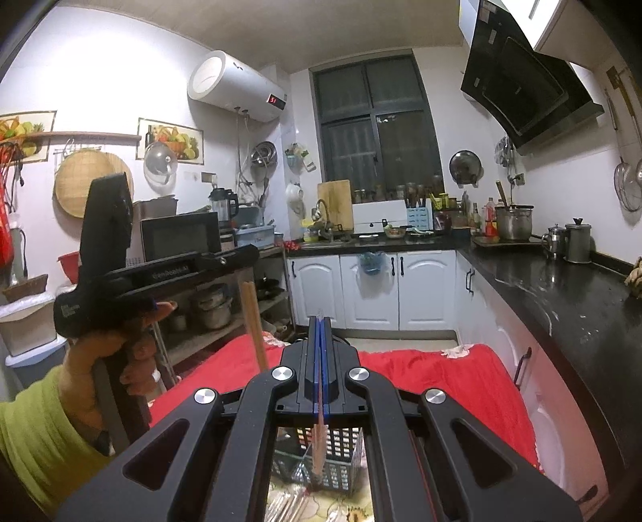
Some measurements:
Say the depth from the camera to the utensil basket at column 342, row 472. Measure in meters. 0.225 meters
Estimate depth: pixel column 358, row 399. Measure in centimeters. 7.1 centimeters
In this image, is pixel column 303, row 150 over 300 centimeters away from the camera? no
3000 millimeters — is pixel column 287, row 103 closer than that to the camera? yes
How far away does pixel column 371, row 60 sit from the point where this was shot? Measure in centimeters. 188.4 centimeters
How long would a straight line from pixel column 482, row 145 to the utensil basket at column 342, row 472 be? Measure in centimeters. 232.8 centimeters
